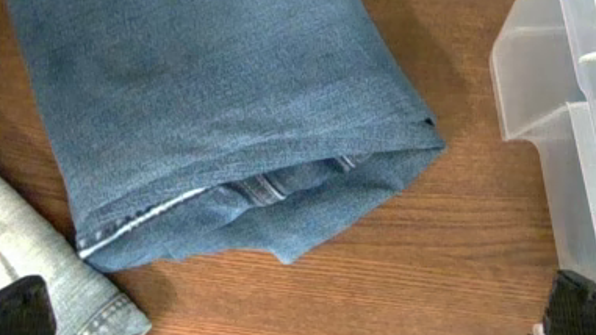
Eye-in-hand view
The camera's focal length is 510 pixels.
Prompt: What's the spacing between the jaw tips and the folded blue jeans near (193, 43)?
a: 4 cm b: 20 cm c: 12 cm d: 7 cm
Response: b

